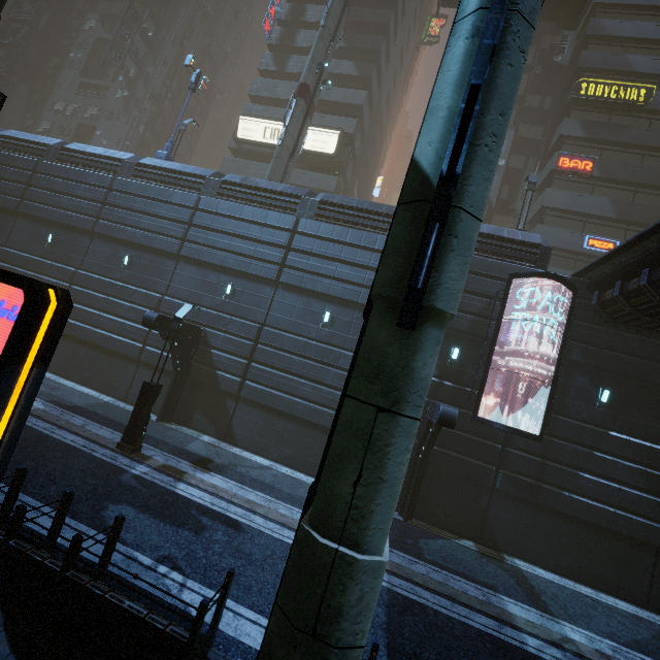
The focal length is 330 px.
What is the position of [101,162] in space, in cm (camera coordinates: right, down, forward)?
(-1453, -1066, 2098)

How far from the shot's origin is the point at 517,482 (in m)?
13.5

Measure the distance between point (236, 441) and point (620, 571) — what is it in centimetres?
1637

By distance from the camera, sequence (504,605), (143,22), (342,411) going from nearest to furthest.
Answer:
(342,411) < (504,605) < (143,22)

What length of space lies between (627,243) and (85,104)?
55.7 metres

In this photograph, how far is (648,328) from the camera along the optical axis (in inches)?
510

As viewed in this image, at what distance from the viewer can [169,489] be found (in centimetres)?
1002

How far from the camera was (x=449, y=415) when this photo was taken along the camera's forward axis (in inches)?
431

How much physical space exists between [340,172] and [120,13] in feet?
129

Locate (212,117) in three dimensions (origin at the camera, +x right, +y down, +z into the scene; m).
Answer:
(-27.13, -49.37, 76.50)

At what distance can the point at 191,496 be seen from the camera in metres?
10.0

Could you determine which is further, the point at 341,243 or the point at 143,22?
the point at 143,22

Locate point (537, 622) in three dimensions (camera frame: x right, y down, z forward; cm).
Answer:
(580, 817, 922)

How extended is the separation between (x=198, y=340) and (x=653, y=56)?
127ft

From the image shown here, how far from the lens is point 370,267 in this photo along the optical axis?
16.1 meters

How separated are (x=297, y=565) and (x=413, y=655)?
20.9 feet

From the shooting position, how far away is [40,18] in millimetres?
41688

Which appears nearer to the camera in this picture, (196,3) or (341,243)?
(341,243)

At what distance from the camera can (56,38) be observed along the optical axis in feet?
142

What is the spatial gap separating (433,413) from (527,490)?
5307 millimetres

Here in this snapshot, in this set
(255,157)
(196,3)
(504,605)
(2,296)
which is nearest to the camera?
(504,605)

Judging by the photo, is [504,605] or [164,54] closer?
[504,605]

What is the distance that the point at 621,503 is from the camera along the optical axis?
12.7 m
